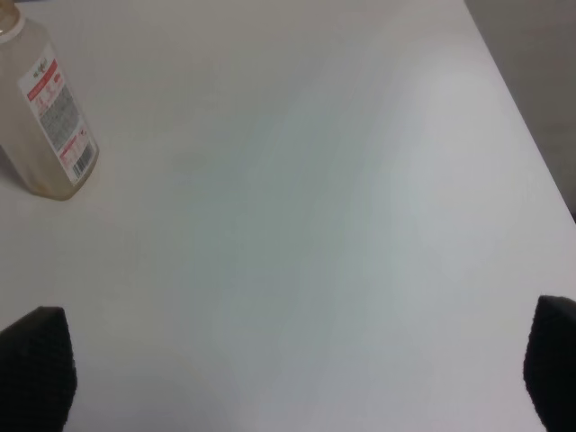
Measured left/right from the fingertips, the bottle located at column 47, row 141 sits 7 inches to the left.
